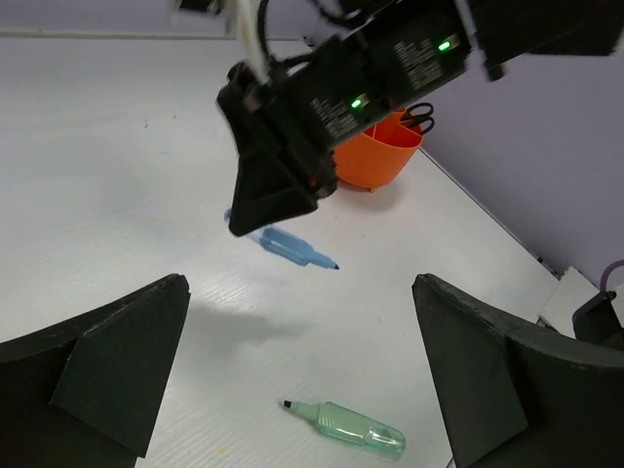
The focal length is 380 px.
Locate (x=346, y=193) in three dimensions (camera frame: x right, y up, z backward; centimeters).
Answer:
(4.5, 6.5, -54.3)

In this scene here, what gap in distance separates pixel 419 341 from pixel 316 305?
0.128 meters

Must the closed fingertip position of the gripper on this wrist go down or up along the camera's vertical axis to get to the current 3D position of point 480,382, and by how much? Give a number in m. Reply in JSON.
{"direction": "down", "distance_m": 0.019}

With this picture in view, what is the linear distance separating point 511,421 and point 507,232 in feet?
2.164

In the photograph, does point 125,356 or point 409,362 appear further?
point 409,362

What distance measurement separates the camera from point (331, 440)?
32.3 cm

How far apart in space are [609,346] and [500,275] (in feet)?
0.718

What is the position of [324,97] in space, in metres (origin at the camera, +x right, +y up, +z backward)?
(0.006, 0.085, -0.228)

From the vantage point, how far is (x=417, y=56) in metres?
0.213

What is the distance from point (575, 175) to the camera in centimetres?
61.6

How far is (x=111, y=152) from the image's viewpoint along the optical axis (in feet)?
1.375

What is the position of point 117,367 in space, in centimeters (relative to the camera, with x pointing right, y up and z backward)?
(-5.1, -3.3, -9.8)

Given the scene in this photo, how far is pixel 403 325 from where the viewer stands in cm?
43.5

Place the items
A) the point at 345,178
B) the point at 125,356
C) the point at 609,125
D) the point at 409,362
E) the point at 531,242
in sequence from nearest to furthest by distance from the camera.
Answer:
the point at 125,356 < the point at 409,362 < the point at 345,178 < the point at 609,125 < the point at 531,242

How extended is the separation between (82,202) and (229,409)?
241 mm

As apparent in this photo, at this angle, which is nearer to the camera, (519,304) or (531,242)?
(519,304)

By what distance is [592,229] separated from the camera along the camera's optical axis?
62.4 cm

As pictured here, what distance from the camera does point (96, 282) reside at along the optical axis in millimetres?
324

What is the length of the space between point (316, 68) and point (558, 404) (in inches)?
8.23

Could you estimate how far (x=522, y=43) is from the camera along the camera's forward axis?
18.6 cm

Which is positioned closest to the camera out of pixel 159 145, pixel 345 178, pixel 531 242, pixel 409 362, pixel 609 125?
pixel 409 362

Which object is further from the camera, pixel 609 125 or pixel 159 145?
pixel 609 125

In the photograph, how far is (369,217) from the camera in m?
0.529

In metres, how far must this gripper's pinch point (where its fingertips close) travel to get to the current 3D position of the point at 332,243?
0.322

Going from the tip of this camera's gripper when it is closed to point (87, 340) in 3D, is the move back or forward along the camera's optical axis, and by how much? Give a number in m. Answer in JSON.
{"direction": "back", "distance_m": 0.064}

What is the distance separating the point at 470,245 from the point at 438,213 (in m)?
0.070

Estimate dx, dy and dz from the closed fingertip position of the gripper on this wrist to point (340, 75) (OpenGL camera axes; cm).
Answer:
(2.1, 11.2, -7.3)
